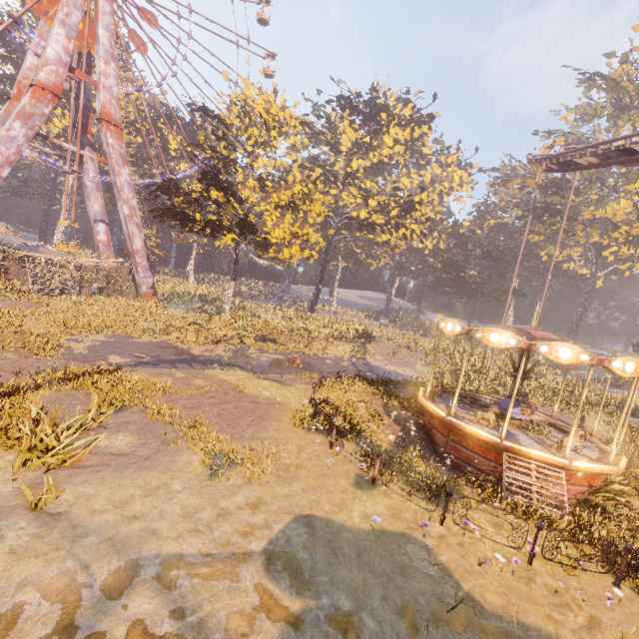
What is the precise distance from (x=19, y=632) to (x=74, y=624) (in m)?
0.61

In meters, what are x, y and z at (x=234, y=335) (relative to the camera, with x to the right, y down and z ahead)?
(-6.88, 1.33, 25.77)

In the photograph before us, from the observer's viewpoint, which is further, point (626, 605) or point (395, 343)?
point (395, 343)

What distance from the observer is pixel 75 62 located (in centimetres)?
2759

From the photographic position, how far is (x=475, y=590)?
6.43 metres

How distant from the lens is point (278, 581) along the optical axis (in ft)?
18.8

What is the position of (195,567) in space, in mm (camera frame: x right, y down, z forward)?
(-2201, 4392, 5656)

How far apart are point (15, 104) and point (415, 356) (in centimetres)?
4153

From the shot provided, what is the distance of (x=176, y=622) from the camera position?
15.6ft

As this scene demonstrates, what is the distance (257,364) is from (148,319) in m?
10.9

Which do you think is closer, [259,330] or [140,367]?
[140,367]

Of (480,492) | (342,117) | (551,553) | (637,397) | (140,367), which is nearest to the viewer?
(551,553)

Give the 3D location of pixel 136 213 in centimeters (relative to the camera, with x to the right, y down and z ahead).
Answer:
(-1688, -980, 2944)

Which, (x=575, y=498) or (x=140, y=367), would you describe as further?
(x=140, y=367)

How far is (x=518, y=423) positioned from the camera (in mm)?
13969

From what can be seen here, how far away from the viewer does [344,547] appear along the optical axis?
22.4ft

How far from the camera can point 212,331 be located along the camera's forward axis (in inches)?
989

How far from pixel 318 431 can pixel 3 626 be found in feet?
28.7

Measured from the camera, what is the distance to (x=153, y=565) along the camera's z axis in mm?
5535

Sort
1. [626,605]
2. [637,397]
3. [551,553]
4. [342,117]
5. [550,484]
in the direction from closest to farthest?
1. [626,605]
2. [551,553]
3. [550,484]
4. [637,397]
5. [342,117]

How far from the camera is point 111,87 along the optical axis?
87.1ft

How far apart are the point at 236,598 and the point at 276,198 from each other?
977 inches

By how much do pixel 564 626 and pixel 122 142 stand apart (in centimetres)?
3742
